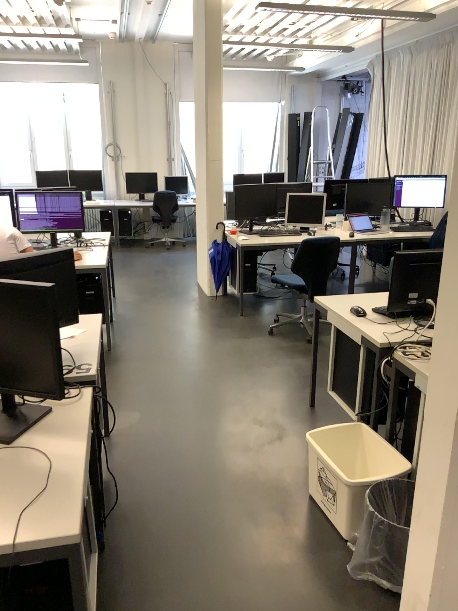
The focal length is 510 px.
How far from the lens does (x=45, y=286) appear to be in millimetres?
1463

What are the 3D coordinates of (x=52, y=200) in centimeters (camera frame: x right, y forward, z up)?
(-154, 447, 86)

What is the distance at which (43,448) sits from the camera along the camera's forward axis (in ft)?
4.92

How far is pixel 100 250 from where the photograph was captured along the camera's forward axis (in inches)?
170

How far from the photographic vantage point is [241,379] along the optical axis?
12.0 ft

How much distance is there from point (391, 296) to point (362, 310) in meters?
0.21

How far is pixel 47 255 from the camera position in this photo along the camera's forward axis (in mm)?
2232

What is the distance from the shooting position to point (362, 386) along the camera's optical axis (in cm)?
270

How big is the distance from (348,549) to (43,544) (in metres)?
1.36

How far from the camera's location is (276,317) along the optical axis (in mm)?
4676

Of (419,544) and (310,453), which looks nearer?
(419,544)

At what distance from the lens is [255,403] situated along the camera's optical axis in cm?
330

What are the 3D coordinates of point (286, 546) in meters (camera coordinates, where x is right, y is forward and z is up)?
(0.24, 2.10, -1.02)

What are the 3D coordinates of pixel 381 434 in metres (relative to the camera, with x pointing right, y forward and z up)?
(0.77, 2.55, -0.68)

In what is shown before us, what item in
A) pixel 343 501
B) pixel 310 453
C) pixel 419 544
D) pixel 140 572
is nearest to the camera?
pixel 419 544

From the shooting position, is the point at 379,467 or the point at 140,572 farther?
the point at 379,467

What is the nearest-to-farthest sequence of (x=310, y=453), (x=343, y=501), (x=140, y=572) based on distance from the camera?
(x=140, y=572) → (x=343, y=501) → (x=310, y=453)

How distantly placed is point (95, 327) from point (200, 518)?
101 centimetres

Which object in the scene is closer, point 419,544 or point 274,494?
point 419,544

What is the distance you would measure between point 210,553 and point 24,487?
3.34ft

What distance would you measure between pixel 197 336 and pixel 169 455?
184 centimetres

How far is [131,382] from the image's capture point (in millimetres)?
3566

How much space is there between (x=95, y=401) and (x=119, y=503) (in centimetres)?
80
